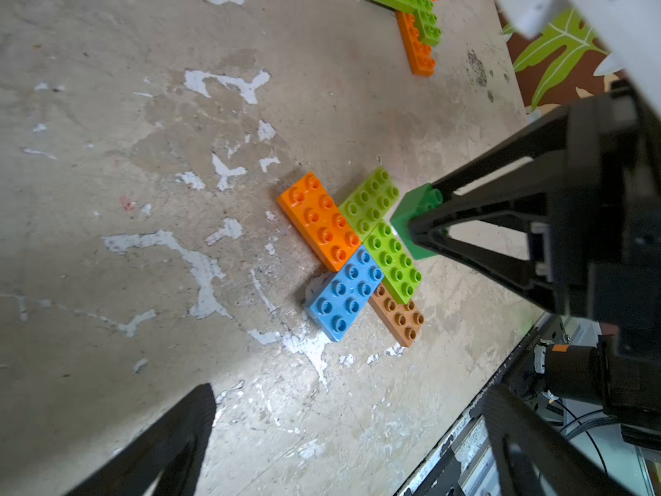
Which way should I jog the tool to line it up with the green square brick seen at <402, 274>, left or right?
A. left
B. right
B.
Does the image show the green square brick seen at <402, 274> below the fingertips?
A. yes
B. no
B.
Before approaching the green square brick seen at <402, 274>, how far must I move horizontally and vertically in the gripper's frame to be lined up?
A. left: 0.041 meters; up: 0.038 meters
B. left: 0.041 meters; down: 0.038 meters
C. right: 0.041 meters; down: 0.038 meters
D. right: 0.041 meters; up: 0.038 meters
C.
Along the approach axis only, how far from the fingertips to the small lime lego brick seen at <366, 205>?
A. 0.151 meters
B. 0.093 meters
A.
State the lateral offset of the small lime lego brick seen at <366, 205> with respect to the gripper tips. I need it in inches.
Right: 0.4 inches
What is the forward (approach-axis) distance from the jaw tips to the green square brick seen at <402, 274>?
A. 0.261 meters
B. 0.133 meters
B.
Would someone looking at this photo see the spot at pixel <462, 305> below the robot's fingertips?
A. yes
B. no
B.
